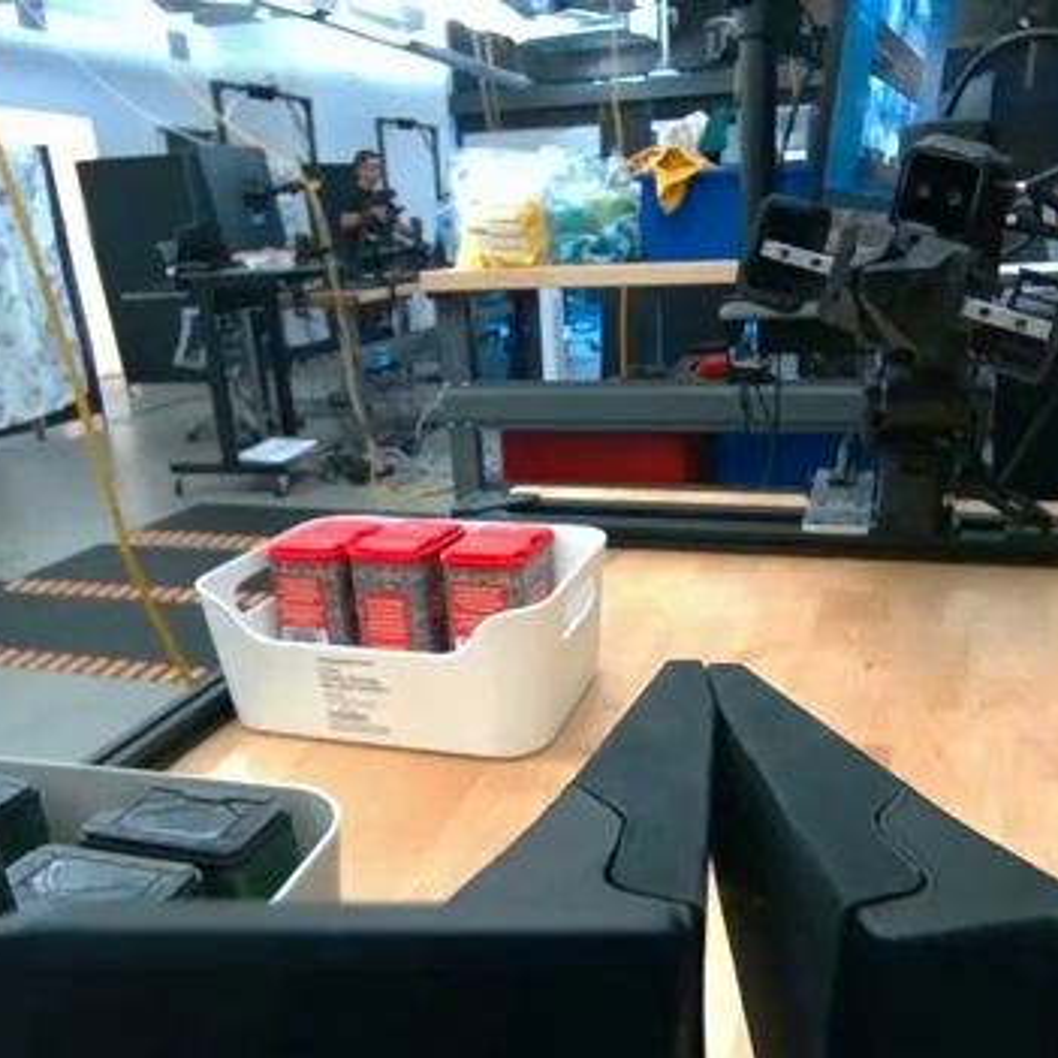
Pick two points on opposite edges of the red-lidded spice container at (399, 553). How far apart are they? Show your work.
Physical size ≈ 5.1 cm
Edge pixels: (354, 580), (444, 587)
Size in the image = √((444 − 354)² + (587 − 580)²) = 90 px
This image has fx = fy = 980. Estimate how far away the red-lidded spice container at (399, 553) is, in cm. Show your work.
Depth = focal length × physical size / size in the image = 980 × 5.1 / 90 = 55.5 cm
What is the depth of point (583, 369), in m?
3.037
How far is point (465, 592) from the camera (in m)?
0.525
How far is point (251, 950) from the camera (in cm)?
3.4
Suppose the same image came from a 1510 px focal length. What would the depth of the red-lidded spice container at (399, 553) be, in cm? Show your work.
Depth = focal length × physical size / size in the image = 1510 × 5.1 / 90 = 85.6 cm
